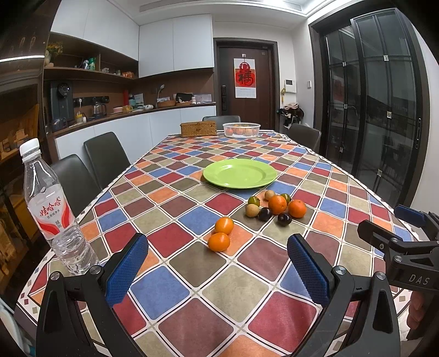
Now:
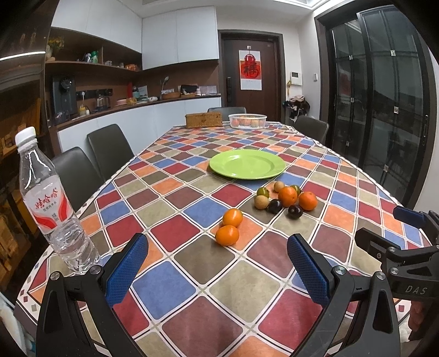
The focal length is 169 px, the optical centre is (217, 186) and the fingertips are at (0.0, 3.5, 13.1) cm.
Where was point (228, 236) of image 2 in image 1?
[219, 242]
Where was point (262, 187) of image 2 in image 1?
[253, 196]
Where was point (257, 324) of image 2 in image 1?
[246, 324]
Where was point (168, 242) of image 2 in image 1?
[164, 248]
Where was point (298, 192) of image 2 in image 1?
[288, 200]
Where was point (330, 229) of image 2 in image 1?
[318, 235]
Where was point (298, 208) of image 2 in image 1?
[288, 215]
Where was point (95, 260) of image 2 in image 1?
[95, 264]
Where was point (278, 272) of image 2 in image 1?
[266, 276]
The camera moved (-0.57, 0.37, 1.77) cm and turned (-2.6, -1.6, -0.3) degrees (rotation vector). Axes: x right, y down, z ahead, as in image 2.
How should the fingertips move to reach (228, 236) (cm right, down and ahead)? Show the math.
Match in image 1: (219, 242)
Lens distortion: small
Corrected for the turn = (219, 242) rotated by (2.6, 1.6, 0.3) degrees = (223, 234)
Disparity in x = 223 - 228 = -5 px, too small to triangulate
Depth by eye: about 23.6 cm
Right of the camera = (x - centre x) * depth / focal length = (228 - 217) * 23.6 / 169 = 1.5 cm
Down from the camera = (y - centre y) * depth / focal length = (236 - 186) * 23.6 / 169 = 7.0 cm
From the fingertips = (right, down, depth) - fingertips = (1.5, 7.0, 23.6) - (0.0, 3.5, 13.1) = (1.5, 3.5, 10.5) cm
Would closing now pinch that exact spot? no
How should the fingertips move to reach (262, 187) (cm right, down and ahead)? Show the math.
Match in image 1: (253, 196)
Lens distortion: small
Corrected for the turn = (253, 196) rotated by (2.6, 1.6, 0.3) degrees = (258, 189)
Disparity in x = 258 - 262 = -4 px, too small to triangulate
Depth by eye: about 33.9 cm
Right of the camera: about 9.3 cm
Down from the camera: about 0.2 cm
From the fingertips = (right, down, depth) - fingertips = (9.3, 0.2, 33.9) - (0.0, 3.5, 13.1) = (9.3, -3.3, 20.8) cm
Would closing now pinch that exact spot? no
